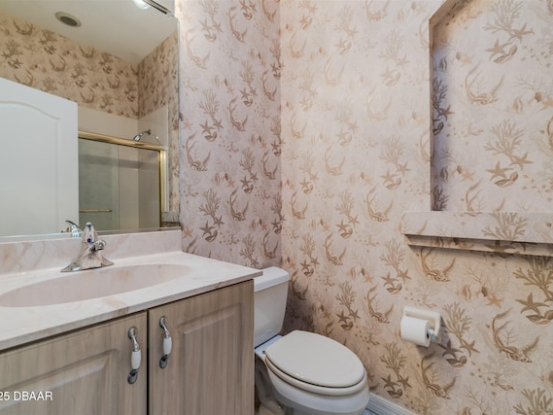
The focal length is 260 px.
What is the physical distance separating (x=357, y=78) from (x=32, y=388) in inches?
61.2

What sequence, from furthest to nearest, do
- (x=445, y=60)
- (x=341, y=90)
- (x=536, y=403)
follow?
(x=341, y=90)
(x=445, y=60)
(x=536, y=403)

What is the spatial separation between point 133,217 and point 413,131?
1270mm

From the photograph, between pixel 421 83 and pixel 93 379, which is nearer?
pixel 93 379

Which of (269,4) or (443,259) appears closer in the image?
(443,259)

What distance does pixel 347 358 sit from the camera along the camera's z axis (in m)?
1.09

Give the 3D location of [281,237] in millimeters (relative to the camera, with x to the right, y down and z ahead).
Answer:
(36, 197, 1683)

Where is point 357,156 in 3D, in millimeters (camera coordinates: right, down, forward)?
(425, -264, 1329)

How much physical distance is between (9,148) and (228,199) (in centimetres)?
81

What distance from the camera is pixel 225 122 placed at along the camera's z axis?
136cm

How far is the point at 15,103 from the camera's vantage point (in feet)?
2.78

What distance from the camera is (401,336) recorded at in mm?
1105

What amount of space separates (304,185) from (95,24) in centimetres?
117

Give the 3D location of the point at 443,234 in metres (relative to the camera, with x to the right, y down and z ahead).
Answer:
(0.69, 0.11, 1.03)

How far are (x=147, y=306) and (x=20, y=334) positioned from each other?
20cm

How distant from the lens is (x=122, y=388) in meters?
0.56

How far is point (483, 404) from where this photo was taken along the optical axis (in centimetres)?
100

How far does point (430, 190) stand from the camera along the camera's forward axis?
43.1 inches

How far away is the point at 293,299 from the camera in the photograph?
1637 mm

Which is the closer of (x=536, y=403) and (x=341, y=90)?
(x=536, y=403)

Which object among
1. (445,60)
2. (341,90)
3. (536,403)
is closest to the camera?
(536,403)

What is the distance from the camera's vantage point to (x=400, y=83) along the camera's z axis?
46.0 inches

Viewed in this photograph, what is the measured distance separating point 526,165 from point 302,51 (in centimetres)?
127
